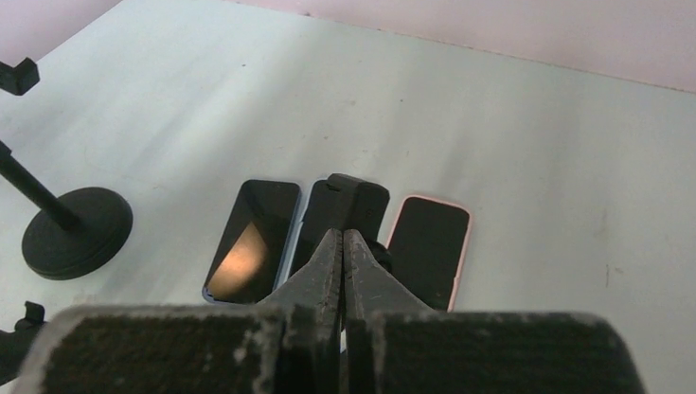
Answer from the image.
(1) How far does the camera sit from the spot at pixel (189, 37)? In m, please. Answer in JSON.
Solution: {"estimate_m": 0.668}
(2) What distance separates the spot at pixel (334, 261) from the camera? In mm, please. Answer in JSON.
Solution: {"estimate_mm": 111}
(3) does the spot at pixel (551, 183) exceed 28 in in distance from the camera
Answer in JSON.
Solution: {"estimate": false}
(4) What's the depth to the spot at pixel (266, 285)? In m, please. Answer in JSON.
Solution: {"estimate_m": 0.393}
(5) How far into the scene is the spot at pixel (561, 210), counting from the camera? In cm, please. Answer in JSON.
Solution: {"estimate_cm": 43.4}
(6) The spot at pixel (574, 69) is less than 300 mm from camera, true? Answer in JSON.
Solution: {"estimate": false}
